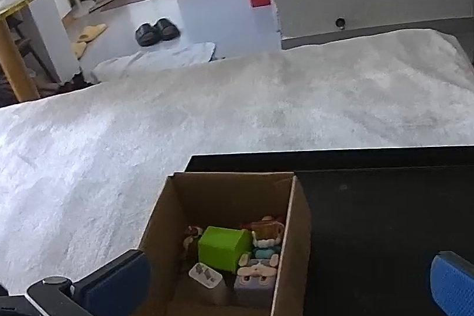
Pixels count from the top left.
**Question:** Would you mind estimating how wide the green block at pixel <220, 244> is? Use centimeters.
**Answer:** Somewhere near 5.2cm.

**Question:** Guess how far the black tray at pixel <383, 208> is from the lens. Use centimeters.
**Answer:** 50.5cm from the camera.

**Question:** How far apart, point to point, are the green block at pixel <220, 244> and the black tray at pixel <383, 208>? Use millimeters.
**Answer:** 196mm or so.

